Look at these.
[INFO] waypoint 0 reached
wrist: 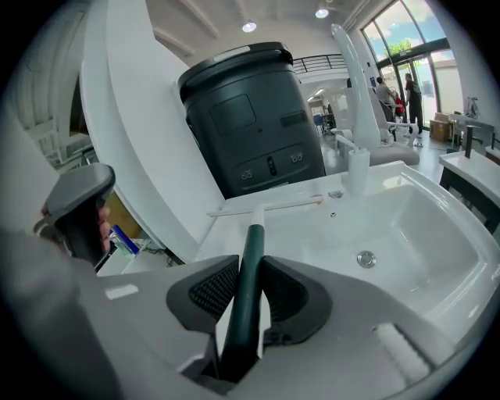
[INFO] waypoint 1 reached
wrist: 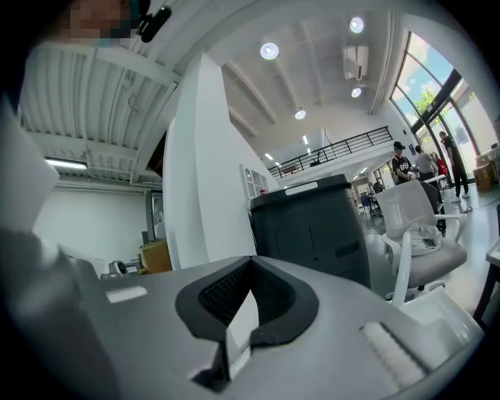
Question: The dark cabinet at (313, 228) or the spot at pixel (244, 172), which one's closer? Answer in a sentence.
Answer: That would be the dark cabinet at (313, 228).

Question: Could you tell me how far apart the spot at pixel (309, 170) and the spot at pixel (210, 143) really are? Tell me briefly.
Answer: Looks like 524.8 cm.

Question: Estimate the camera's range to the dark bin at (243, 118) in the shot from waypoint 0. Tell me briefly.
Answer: Roughly 39.0 cm.

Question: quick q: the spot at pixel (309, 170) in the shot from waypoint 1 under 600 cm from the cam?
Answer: Yes.

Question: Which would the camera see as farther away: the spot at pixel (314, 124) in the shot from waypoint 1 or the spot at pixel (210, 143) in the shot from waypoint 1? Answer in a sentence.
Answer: The spot at pixel (314, 124) in the shot from waypoint 1 lies farther out.

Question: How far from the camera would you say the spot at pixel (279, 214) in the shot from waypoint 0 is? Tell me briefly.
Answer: Depth: 31.2 cm.

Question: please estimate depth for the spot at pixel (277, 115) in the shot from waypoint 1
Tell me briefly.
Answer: Roughly 461.1 cm from the viewpoint.

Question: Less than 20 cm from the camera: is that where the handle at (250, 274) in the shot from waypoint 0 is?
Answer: Yes.

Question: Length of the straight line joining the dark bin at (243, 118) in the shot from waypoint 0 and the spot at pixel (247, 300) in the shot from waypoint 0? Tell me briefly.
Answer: approx 49.2 cm

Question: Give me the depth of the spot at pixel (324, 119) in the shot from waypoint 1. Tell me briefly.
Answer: Estimated at 412.4 cm.

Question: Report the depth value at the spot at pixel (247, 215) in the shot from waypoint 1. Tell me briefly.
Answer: Maybe 49.5 cm.

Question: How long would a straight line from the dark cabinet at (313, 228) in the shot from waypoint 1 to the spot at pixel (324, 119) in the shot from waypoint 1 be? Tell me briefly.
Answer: 592.4 cm or so.

